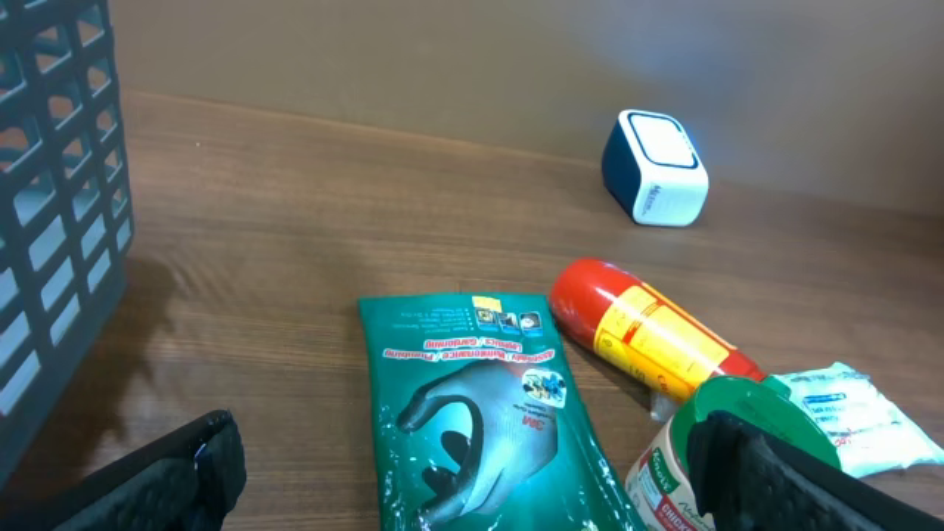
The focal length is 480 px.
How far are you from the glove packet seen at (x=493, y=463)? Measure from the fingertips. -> 0.165 meters
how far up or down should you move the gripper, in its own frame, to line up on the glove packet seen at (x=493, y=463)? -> down 0.126 meters
